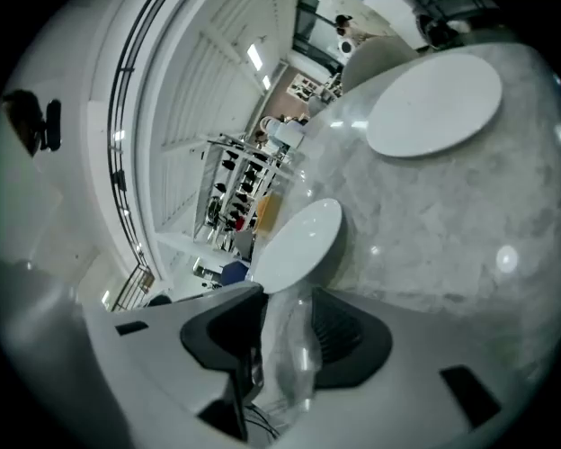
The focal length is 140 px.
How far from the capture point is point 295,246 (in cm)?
20.9

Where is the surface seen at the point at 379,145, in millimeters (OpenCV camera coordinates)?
(102, -81, 108)

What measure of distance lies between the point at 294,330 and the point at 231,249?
8.389 feet

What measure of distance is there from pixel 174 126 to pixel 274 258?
2910 mm

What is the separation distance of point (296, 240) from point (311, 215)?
0.047 metres

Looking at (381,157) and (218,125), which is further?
(218,125)

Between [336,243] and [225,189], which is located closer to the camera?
[336,243]

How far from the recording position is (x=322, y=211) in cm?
17.4

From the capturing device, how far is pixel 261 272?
31.4 centimetres

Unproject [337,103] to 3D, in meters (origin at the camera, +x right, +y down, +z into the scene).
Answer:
(0.173, -0.370, 0.312)

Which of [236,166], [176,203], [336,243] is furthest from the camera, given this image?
[176,203]

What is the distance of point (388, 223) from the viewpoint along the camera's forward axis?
8.7 centimetres

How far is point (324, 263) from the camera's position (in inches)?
5.76

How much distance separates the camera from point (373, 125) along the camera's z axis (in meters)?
0.122

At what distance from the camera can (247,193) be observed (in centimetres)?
248.0

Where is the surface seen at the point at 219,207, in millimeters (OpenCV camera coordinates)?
(-952, -266, 2020)

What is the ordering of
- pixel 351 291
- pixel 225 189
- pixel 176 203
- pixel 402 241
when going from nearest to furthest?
1. pixel 402 241
2. pixel 351 291
3. pixel 225 189
4. pixel 176 203

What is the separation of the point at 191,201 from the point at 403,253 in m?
4.623

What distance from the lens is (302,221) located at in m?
0.215

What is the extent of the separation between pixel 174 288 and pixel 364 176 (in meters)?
5.984

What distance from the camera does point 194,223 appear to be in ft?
6.824

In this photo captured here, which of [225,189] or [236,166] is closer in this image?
[236,166]

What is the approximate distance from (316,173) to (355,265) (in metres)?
0.218
